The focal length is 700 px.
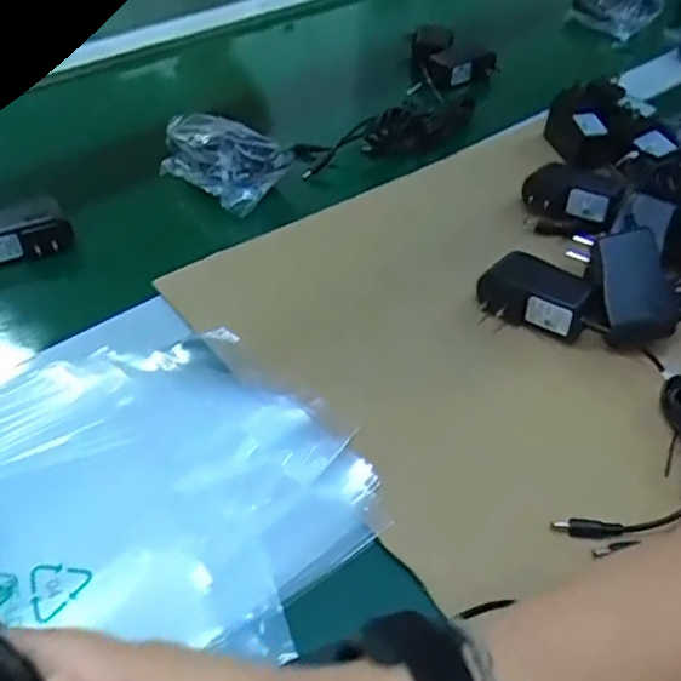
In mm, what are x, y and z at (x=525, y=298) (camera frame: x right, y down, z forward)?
(122, -28, 461)

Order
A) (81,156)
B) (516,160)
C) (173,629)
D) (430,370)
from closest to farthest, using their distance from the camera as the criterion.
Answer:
(173,629) < (430,370) < (516,160) < (81,156)

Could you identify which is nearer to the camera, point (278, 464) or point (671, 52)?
point (278, 464)

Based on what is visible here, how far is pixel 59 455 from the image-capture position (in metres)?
0.394

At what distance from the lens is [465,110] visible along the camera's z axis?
71.2cm

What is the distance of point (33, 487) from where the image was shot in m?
0.376

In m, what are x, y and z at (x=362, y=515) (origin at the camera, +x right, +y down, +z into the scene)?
(0.012, 0.094, 0.373)

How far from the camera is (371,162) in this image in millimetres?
679

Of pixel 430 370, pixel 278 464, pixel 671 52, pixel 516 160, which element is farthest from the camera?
pixel 671 52

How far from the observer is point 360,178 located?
0.685 meters

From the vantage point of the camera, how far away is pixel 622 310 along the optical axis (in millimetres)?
441

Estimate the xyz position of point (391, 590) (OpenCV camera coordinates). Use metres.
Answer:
(0.026, 0.126, 0.351)

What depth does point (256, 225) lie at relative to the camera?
0.667 m

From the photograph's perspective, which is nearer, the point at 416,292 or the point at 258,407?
the point at 258,407

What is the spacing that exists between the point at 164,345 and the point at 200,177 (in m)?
0.209

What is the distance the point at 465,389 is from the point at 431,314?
5.7cm

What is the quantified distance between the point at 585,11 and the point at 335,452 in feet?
2.571

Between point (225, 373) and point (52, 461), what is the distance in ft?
0.369

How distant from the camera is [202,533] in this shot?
1.181ft

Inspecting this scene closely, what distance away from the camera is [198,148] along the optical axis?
1.952 ft

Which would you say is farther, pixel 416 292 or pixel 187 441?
pixel 416 292

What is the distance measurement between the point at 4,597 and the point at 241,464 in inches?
5.19

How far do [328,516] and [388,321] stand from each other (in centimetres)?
17.3
